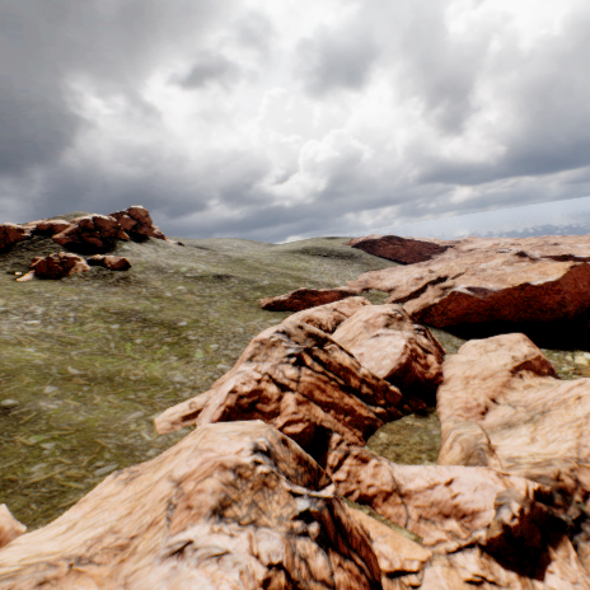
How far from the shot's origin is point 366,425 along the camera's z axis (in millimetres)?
32861

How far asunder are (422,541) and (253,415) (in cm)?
1274

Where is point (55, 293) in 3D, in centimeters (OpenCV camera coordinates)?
(-3121, -60, 5721)

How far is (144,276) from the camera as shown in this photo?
66244 mm

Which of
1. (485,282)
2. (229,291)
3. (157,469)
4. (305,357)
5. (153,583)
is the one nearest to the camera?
(153,583)

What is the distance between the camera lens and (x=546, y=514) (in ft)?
75.9

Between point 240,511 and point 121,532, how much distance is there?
18.6ft

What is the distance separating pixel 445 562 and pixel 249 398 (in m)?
15.1

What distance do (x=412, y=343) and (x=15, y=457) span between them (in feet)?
107

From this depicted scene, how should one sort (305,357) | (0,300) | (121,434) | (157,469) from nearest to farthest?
(157,469)
(121,434)
(305,357)
(0,300)

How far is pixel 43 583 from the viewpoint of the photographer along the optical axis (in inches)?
691

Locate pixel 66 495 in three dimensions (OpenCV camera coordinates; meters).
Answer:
(-12.44, 10.89, 25.26)

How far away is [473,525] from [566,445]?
33.3 feet

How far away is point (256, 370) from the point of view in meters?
32.7

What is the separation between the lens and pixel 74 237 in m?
70.3

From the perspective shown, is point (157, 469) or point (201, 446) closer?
point (201, 446)

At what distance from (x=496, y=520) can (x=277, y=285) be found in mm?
52513

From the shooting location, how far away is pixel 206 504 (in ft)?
59.8

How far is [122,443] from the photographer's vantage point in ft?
97.5

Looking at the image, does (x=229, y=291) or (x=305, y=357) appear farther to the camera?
(x=229, y=291)

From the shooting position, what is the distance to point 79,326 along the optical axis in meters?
48.1

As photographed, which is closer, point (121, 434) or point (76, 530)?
point (76, 530)

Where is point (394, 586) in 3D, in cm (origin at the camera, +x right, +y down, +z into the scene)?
(495, 1395, 2093)
